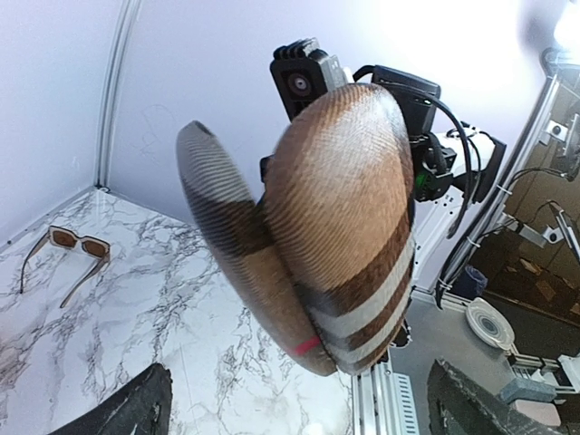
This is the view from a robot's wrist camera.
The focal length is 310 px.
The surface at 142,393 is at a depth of 74 millimetres.
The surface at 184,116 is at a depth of 677 millimetres.
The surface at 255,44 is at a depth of 592 millimetres.
